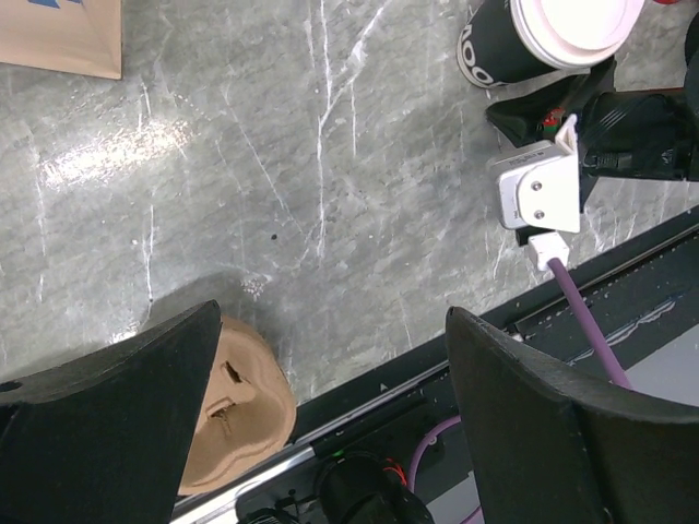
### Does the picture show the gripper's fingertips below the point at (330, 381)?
no

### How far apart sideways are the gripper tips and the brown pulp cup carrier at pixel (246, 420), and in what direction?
6.9cm to the left

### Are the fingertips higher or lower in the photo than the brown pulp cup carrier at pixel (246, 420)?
higher

